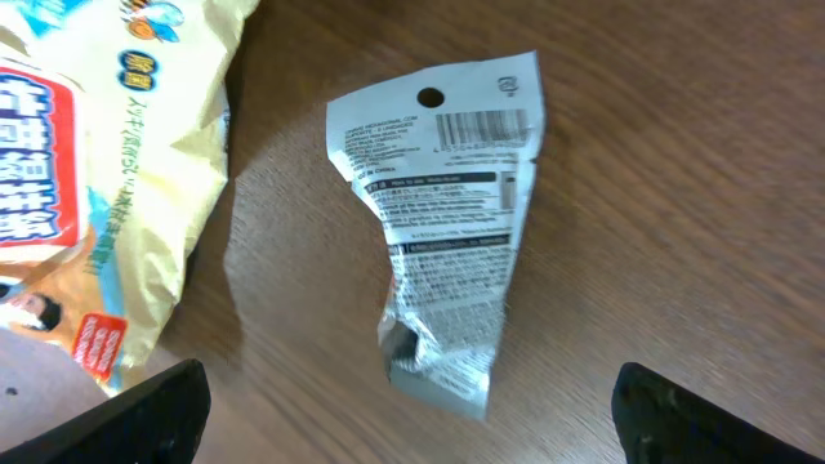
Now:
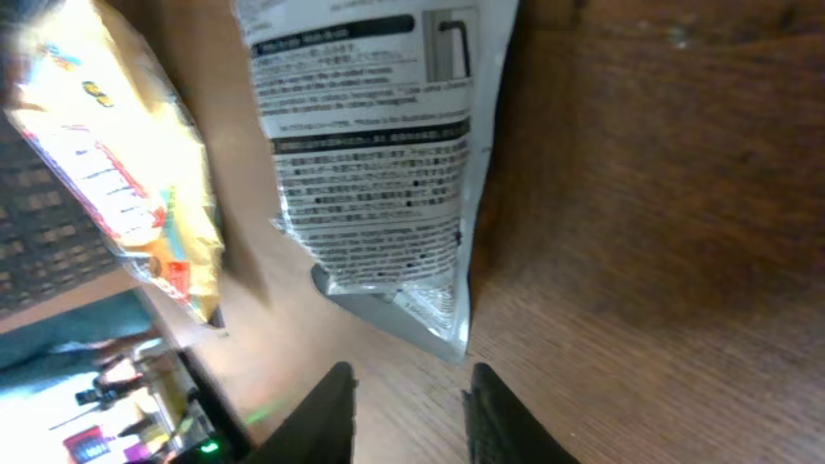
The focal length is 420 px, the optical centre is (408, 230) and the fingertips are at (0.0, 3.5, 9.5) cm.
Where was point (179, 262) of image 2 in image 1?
[108, 316]
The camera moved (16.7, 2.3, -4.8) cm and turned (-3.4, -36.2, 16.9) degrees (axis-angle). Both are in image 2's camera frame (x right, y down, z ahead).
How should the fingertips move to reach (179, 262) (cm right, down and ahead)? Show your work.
Same point in image 1: (108, 316)
Lens distortion: small
Without the rotation = (108, 316) rotated by (3.4, 36.2, -16.9) degrees = (437, 310)
Disparity in x = 437 − 179 = 258 px
Pixels from centre = 437 − 408 = 29 px
Depth = (focal length × move right − pixels from centre × move ahead) / disparity = (420 × 16.7 − 29 × (-4.8)) / 258 = (7014 − (-139.2)) / 258 = 7153.2 / 258 = 27.7 cm
Right of the camera = (x − centre x) × depth / focal length = (179 − 408) × 27.7 / 420 = -15.1 cm
Down from the camera = (y − centre y) × depth / focal length = (262 − 230) × 27.7 / 420 = 2.1 cm
Offset = (right, down, depth) − fingertips = (-15.1, 2.1, 27.7) − (0.0, 3.5, 9.5) = (-15.1, -1.4, 18.2) cm
Between the fingers? no
